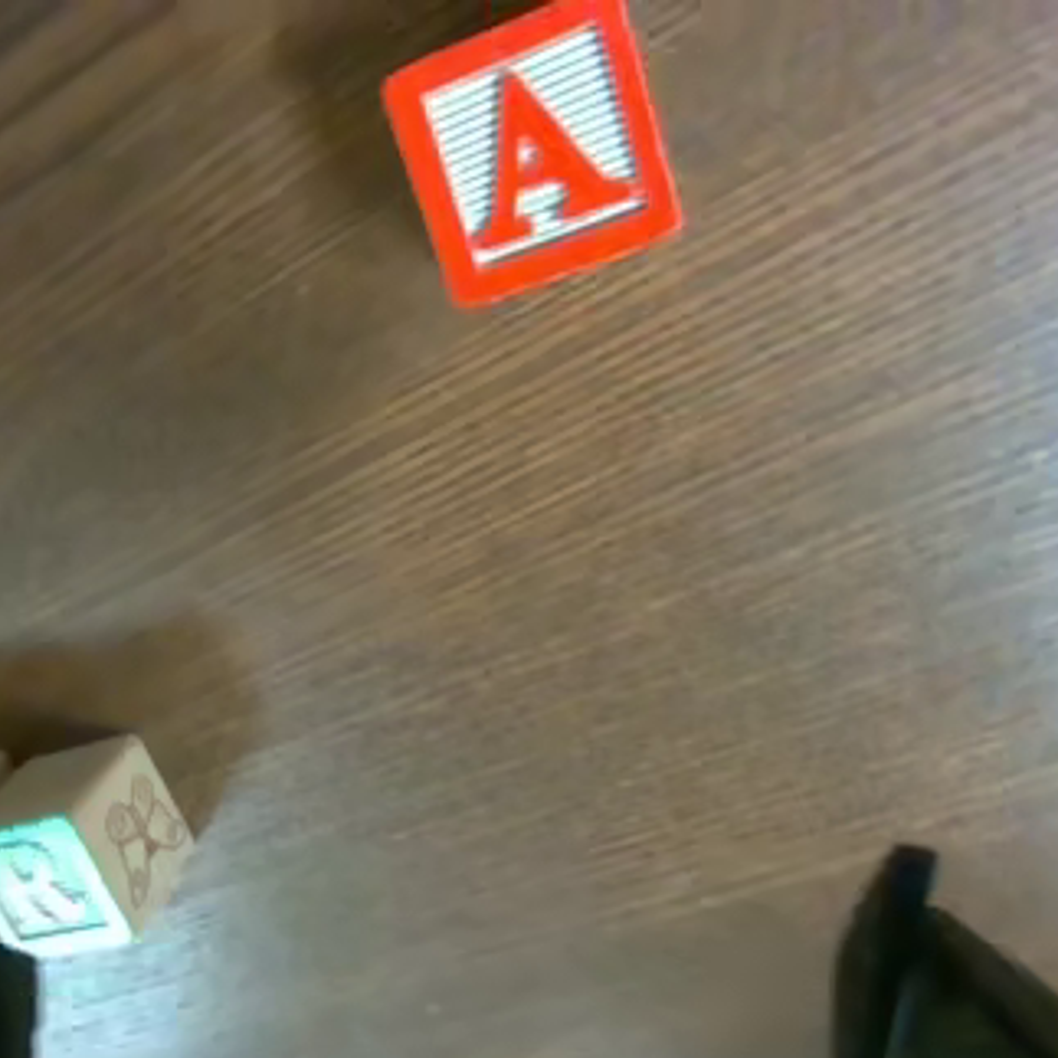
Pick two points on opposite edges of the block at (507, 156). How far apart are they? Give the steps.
Physical span ≈ 3.0 cm
Opposite edges: (413, 188), (649, 109)
Apparent span = √((649 - 413)² + (188 - 109)²) = 249 px
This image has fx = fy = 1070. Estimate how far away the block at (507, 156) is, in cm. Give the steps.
Depth = focal length × physical span / apparent span = 1070 × 3.0 / 249 = 12.9 cm
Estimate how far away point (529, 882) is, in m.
0.212
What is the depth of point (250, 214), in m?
0.174
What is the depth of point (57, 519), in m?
0.205
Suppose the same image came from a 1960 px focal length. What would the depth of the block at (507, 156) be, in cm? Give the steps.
Depth = focal length × physical span / apparent span = 1960 × 3.0 / 249 = 23.6 cm
